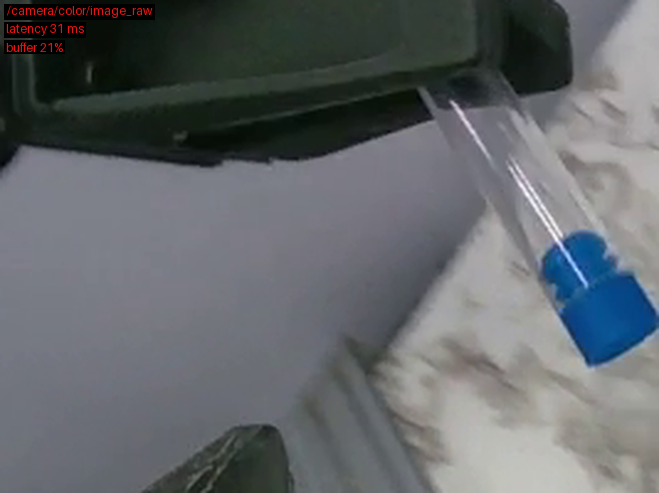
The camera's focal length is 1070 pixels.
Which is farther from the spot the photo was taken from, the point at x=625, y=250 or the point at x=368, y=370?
The point at x=368, y=370 is farther.
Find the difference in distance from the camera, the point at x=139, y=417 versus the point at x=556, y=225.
The point at x=139, y=417 is 21.8 inches farther back.
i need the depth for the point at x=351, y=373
I'd say 27.2 inches.
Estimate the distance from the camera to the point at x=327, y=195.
That's 26.5 inches.
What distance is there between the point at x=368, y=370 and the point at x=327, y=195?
My estimate is 4.5 inches.
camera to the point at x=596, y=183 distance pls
Roughly 22.0 inches.
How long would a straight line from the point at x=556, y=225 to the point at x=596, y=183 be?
About 16.7 inches, straight-line.
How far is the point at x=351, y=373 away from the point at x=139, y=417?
I'd say 5.3 inches.
